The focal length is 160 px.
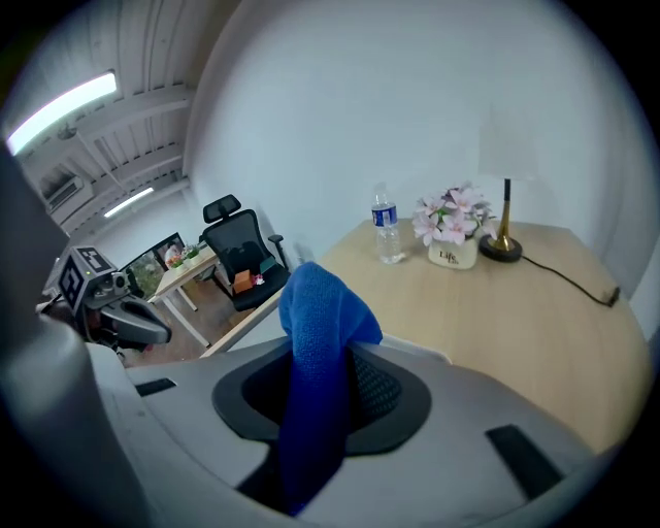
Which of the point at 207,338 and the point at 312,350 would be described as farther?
the point at 207,338

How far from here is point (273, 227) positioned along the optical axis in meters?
1.499

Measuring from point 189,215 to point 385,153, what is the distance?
491.8 centimetres

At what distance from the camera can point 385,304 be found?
1.020 feet

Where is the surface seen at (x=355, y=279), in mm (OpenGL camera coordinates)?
(78, -51, -413)

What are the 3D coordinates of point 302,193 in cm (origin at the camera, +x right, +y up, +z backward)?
(-16.7, 48.0, -104.7)

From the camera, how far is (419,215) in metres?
0.320

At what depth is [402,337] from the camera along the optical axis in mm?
234

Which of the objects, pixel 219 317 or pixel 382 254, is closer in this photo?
pixel 382 254

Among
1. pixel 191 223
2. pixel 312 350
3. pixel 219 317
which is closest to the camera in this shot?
pixel 312 350

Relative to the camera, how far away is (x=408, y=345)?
19.4 centimetres

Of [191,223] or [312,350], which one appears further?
[191,223]

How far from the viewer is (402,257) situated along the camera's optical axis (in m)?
0.439

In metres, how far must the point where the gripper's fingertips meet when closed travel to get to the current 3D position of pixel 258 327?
0.291

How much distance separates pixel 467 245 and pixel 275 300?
1.576 ft

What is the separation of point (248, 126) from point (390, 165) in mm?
1279

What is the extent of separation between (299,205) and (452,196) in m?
1.028

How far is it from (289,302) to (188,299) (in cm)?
280.1

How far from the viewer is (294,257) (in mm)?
1535

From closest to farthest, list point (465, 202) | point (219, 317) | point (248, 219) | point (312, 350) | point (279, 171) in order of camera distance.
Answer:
1. point (312, 350)
2. point (465, 202)
3. point (279, 171)
4. point (248, 219)
5. point (219, 317)

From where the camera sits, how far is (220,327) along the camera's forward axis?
1507 mm

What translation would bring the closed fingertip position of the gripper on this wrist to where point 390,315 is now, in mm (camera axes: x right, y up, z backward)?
(133, -53, -178)

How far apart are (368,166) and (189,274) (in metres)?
1.588

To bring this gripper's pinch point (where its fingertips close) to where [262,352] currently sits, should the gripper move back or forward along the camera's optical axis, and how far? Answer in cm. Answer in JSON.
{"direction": "back", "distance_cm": 3.2}

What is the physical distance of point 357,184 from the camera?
77.1cm

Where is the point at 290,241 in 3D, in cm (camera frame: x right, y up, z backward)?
(-34.0, 18.2, -144.7)

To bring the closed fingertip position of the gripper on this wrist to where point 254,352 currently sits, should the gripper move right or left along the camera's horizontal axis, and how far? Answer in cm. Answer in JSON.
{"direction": "left", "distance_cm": 3.2}
